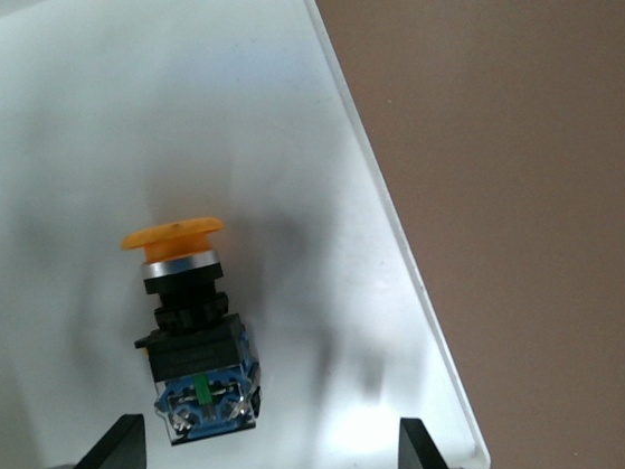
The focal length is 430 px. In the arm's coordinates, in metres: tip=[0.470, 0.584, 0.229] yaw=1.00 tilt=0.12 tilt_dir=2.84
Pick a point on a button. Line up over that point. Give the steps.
Button: at (191, 337)
Spot straight below the gripper: (281, 406)
Offset right in the picture ≈ -0.030 m
Offset up in the picture ≈ 0.035 m
Picture right, in the arm's axes = (cos(yaw), sin(yaw)) = (cos(1.00), sin(1.00)) = (0.540, 0.841)
Picture up, in the arm's axes = (-sin(yaw), cos(yaw)) = (-0.841, 0.540)
Move = offset right * picture right + offset up * picture up = -0.030 * (0.540, 0.841) + 0.035 * (-0.841, 0.540) = (-0.046, -0.006) m
Target = tip + move = (0.470, 0.584) + (-0.046, -0.006) = (0.424, 0.578) m
Distance to move = sqrt((-0.046)^2 + (-0.006)^2) = 0.046 m
Lined up before the move (within 0.02 m)? 0.046 >= 0.02, so no
